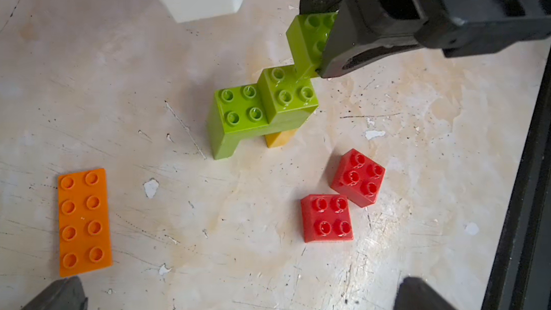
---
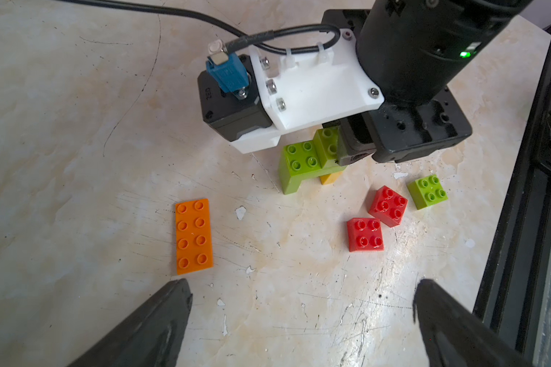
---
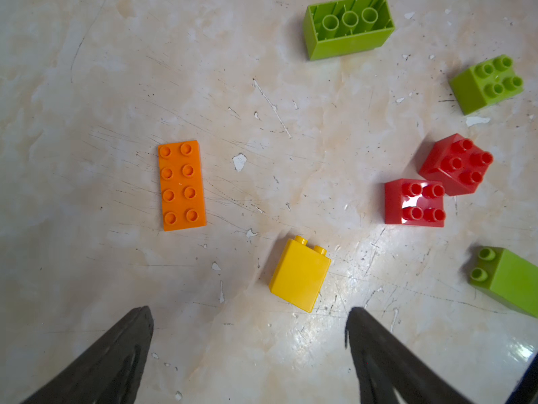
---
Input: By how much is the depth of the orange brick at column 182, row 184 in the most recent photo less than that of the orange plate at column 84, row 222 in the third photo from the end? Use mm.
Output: 59 mm
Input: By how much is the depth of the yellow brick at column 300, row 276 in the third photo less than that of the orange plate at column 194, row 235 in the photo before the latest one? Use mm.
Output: 78 mm
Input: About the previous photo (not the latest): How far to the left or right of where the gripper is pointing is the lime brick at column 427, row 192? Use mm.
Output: right: 156 mm
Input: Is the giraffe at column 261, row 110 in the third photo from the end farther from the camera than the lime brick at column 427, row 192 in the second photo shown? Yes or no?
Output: no
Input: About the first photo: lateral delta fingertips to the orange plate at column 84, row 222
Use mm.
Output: left: 102 mm
